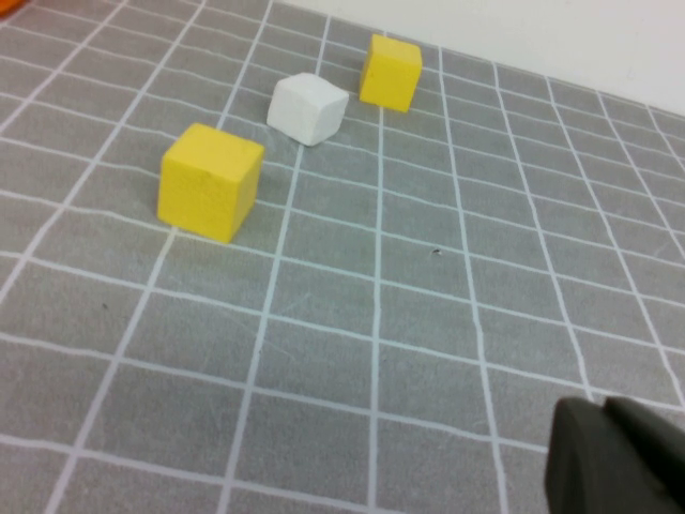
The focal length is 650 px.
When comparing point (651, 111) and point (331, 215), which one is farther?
point (651, 111)

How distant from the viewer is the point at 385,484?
22.6cm

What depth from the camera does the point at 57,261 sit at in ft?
0.864

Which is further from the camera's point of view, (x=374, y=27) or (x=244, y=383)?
(x=374, y=27)

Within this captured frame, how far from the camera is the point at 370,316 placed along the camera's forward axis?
0.287 meters

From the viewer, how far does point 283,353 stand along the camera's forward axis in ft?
0.844

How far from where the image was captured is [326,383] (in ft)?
0.827

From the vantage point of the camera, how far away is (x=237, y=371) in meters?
0.245

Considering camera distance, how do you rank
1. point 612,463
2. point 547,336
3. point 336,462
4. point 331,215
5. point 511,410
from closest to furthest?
point 612,463
point 336,462
point 511,410
point 547,336
point 331,215

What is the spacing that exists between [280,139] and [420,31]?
0.241 metres

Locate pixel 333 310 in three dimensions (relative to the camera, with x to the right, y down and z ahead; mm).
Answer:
(-3, 17, 283)

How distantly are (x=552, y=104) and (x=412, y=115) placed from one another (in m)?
0.149

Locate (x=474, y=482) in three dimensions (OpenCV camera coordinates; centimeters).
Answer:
(4.9, 7.6, 23.6)

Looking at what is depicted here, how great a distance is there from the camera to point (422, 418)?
0.252 meters

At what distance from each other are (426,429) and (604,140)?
0.347 m

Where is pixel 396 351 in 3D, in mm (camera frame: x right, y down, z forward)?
(24, 34, 275)

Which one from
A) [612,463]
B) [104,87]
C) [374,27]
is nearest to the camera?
[612,463]

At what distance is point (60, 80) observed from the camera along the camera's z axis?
1.206 ft

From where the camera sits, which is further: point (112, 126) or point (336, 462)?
point (112, 126)

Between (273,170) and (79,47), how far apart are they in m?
0.156

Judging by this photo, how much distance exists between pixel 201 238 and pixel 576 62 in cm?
41.6

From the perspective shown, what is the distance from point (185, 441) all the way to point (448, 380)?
0.110m

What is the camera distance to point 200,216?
0.291 metres
